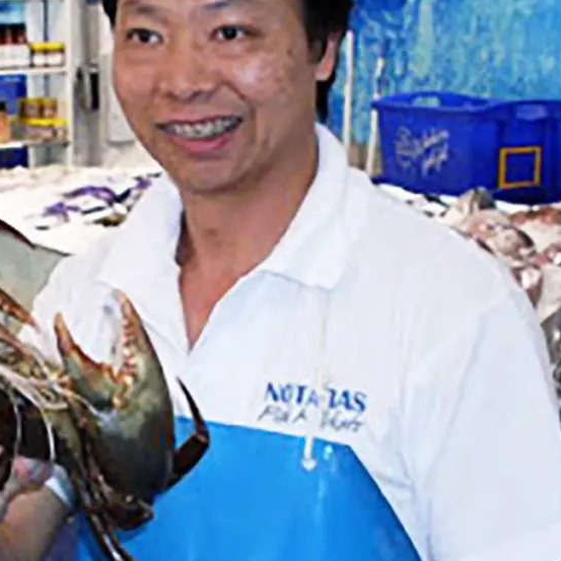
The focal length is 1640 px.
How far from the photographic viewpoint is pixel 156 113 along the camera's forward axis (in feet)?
5.25

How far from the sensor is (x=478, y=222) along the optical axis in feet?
12.4

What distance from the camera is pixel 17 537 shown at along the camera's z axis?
1697 mm

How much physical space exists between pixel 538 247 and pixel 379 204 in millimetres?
2043

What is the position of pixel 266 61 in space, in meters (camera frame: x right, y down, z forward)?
(-0.01, -0.21, 1.59)

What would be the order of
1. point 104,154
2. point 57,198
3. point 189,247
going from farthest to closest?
point 104,154
point 57,198
point 189,247

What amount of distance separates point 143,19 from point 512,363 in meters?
0.49

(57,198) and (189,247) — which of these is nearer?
(189,247)

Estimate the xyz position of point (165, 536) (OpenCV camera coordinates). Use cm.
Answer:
(-12, 26, 167)

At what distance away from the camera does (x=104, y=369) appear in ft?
4.84

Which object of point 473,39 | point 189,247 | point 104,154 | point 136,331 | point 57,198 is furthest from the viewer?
point 104,154

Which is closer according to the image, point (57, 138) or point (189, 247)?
point (189, 247)

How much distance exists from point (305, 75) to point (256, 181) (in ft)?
0.38

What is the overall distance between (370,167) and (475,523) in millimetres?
4856

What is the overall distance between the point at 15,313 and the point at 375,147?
5272 mm

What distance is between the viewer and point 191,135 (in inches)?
62.8

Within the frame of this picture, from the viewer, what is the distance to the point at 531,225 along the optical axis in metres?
3.95

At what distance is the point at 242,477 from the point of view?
5.37 feet

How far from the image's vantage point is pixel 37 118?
818cm

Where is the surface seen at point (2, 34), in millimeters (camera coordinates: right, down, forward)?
(-1347, -1190, 7932)

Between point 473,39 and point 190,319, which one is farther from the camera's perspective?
point 473,39

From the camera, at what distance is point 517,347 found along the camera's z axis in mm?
1533

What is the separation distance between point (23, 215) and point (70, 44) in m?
3.06
